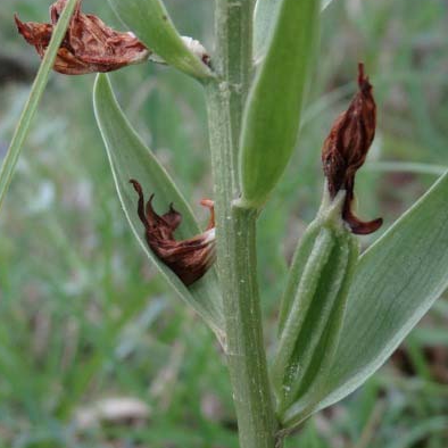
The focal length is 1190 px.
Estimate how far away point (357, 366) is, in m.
0.16
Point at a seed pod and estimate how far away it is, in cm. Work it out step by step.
Position in the image: (313, 306)
Edge pixels: (283, 413), (342, 195)
Size in pixels = sqrt((342 - 283)**2 + (413 - 195)**2) = 226 px
True size ~ 3.0 cm
Distance = focal length * true size / size in pixels = 1190 * 3.0 / 226 = 15.8 cm
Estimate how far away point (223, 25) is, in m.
0.15
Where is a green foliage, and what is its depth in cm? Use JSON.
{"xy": [407, 272], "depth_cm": 16.2}
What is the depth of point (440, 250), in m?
0.16
